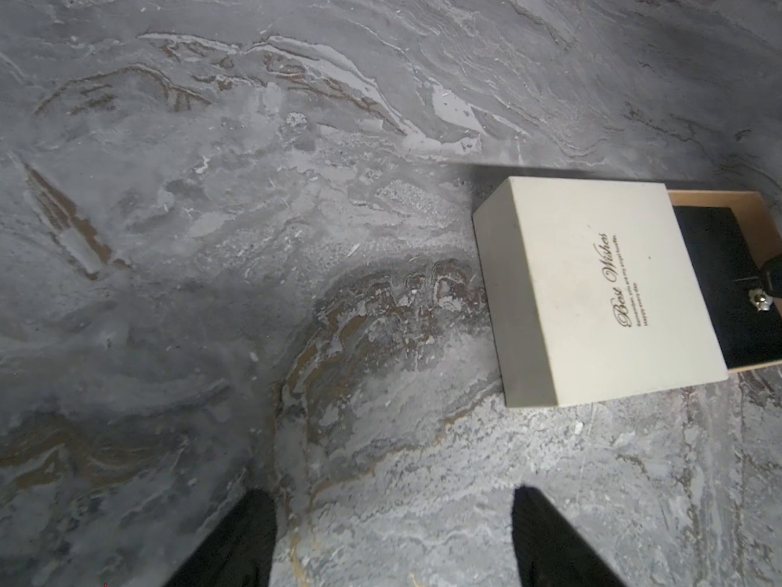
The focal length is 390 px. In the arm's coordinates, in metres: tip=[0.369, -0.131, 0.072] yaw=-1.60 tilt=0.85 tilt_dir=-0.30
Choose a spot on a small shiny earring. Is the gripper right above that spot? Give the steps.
Small shiny earring: pixel (756, 301)
Spot straight below the gripper: (351, 487)
Offset right in the picture ≈ 0.210 m
Offset up in the picture ≈ 0.080 m
Picture right, in the arm's axes = (cos(yaw), sin(yaw)) = (cos(-1.60), sin(-1.60)) = (-0.029, -1.000)
Picture up, in the arm's axes = (-sin(yaw), cos(yaw)) = (1.000, -0.029)
Move = offset right × picture right + offset up × picture up = 0.210 × (-0.029, -1.000) + 0.080 × (1.000, -0.029) = (0.074, -0.212) m
Goal = tip + move = (0.369, -0.131) + (0.074, -0.212) = (0.443, -0.343) m
Length of the move = √(0.074² + (-0.212)²) = 0.225 m
Lined up (within 0.02 m)? 0.225 ≥ 0.02, so no
